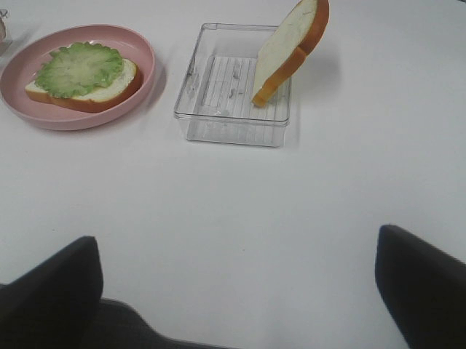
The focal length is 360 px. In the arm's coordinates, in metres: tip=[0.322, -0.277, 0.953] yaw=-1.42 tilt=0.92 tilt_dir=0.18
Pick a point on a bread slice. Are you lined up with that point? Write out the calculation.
Bread slice: pixel (285, 50)
Where the gripper would land if it went straight down: (236, 336)
Error right in the picture ~ 0.061 m
Error up in the picture ~ 0.302 m
Picture right, in the arm's axes = (cos(yaw), sin(yaw)) = (cos(-1.42), sin(-1.42)) = (0.150, -0.989)
Picture up, in the arm's axes = (-sin(yaw), cos(yaw)) = (0.989, 0.150)
Move = error right * picture right + error up * picture up = 0.061 * (0.150, -0.989) + 0.302 * (0.989, 0.150) = (0.308, -0.015) m
Goal = tip + move = (0.322, -0.277) + (0.308, -0.015) = (0.630, -0.292) m
Distance to move = sqrt(0.308**2 + (-0.015)**2) = 0.308 m
Lined up (within 0.02 m)? 0.308 >= 0.02, so no
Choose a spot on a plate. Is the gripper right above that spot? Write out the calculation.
Plate: pixel (51, 116)
Where the gripper would land if it went straight down: (236, 336)
Error right in the picture ~ -0.236 m
Error up in the picture ~ 0.262 m
Picture right, in the arm's axes = (cos(yaw), sin(yaw)) = (cos(-1.42), sin(-1.42)) = (0.150, -0.989)
Picture up, in the arm's axes = (-sin(yaw), cos(yaw)) = (0.989, 0.150)
Move = error right * picture right + error up * picture up = -0.236 * (0.150, -0.989) + 0.262 * (0.989, 0.150) = (0.224, 0.273) m
Goal = tip + move = (0.322, -0.277) + (0.224, 0.273) = (0.546, -0.004) m
Distance to move = sqrt(0.224**2 + 0.273**2) = 0.353 m
Lined up (within 0.02 m)? 0.353 >= 0.02, so no
